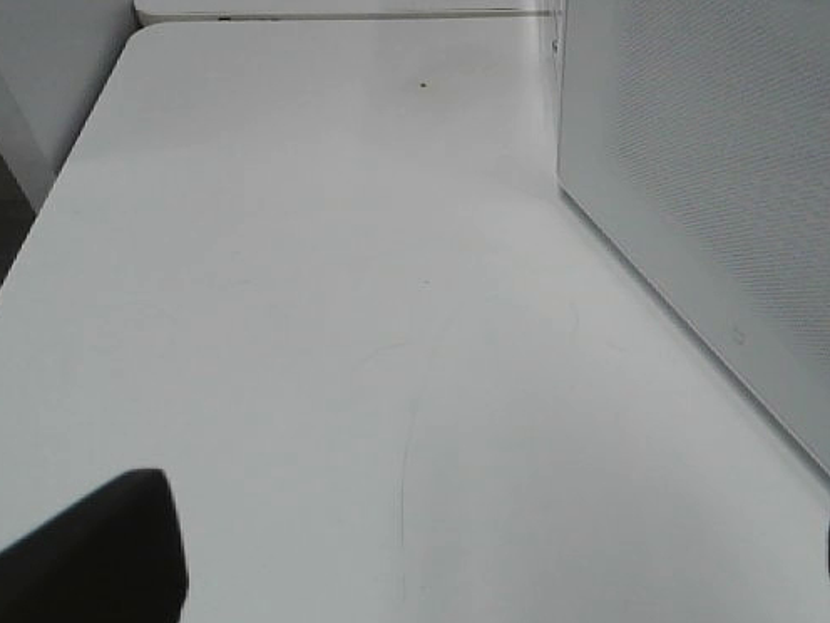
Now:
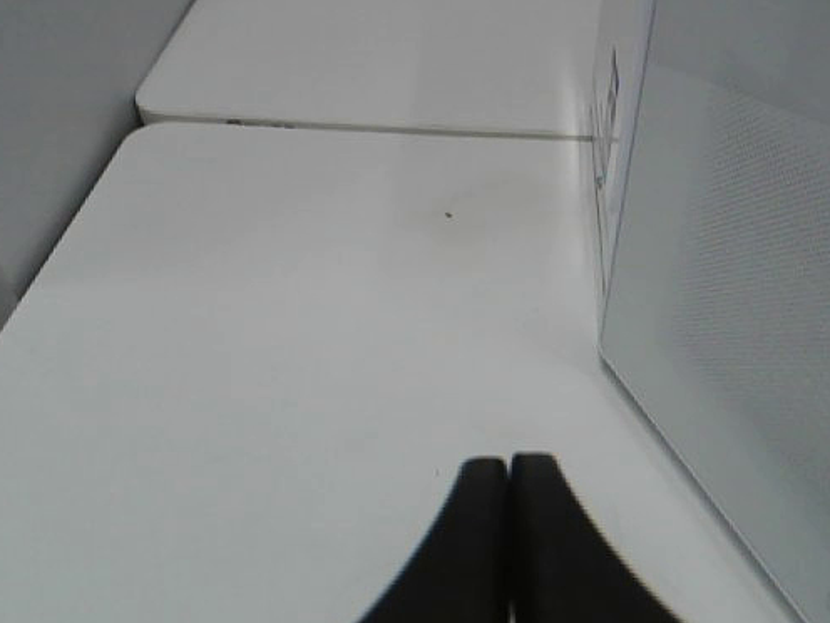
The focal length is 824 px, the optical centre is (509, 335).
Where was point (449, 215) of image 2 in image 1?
[423, 85]
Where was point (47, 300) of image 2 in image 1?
[82, 174]
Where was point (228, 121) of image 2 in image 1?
[219, 18]
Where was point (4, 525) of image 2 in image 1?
[76, 339]
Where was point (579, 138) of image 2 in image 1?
[538, 13]
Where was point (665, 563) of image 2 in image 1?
[613, 334]
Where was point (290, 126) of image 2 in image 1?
[275, 19]
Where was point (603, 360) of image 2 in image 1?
[561, 189]
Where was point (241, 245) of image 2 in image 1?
[243, 121]
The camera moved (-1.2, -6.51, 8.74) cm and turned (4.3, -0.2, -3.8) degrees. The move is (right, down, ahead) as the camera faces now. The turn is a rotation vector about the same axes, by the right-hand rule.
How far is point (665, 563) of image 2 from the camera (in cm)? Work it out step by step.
Same point in image 1: (613, 334)
Lens distortion: small
With the camera's turn undone = (613, 334) rotated by (-4.3, 0.2, 3.8) degrees = (614, 403)
Parallax in y = 403 - 563 = -160 px
Pixels from centre = 403 - 335 = 68 px
Depth = (focal length · move down - pixels from centre · move ahead) / parallax = (824 · (-6.51) - 68 · 8.74) / (-160) = (-5364.24 - 594.32) / (-160) = -5958.56 / (-160) = 37.2 cm
